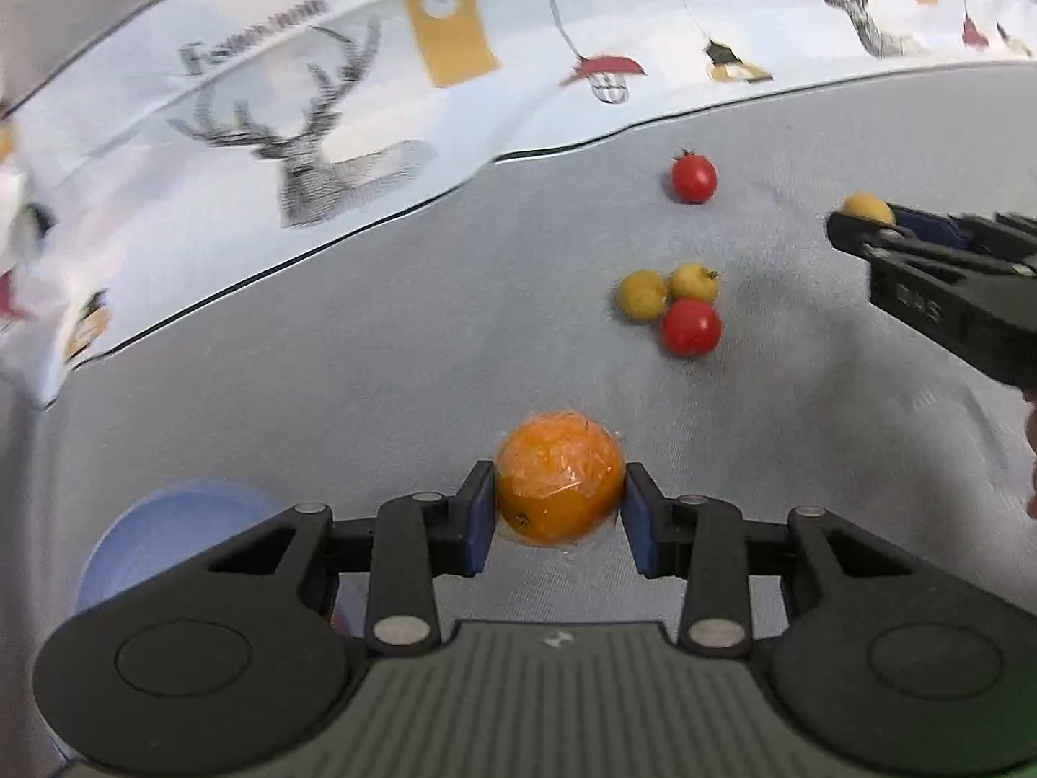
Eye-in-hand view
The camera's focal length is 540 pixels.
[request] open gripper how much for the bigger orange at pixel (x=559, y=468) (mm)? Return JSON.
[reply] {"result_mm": 32}
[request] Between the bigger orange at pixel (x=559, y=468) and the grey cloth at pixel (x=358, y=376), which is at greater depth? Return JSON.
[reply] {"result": "grey cloth"}
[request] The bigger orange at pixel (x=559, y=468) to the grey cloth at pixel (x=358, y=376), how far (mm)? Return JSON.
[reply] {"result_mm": 184}
